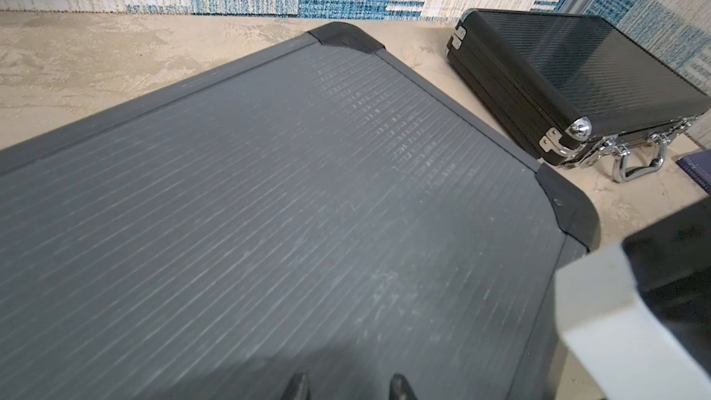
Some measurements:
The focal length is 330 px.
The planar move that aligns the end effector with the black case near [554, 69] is 8.6 inches right and 1.8 inches up.
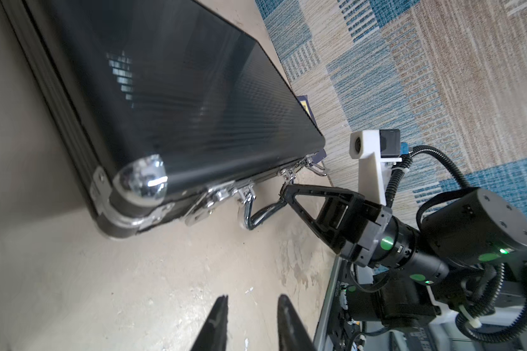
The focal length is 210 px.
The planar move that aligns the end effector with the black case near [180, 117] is 1.6 inches left and 2.6 inches up.
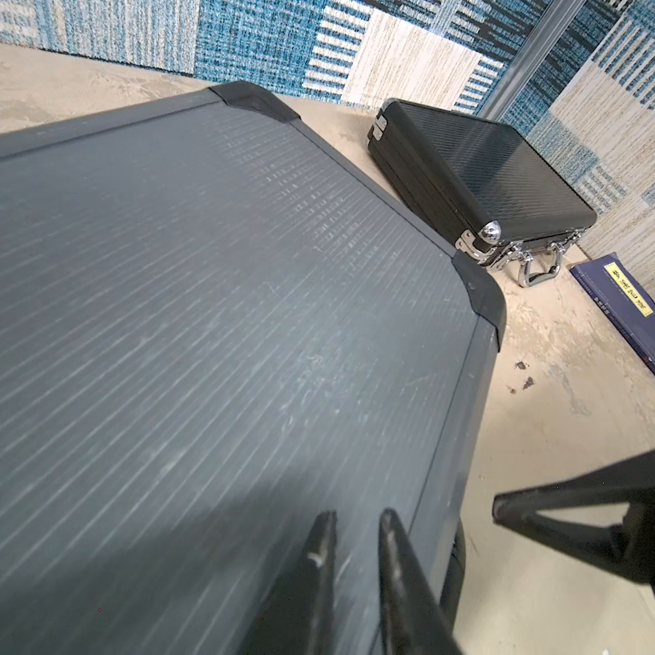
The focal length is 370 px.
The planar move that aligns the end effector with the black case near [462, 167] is 4.4 inches right and 1.8 inches up.
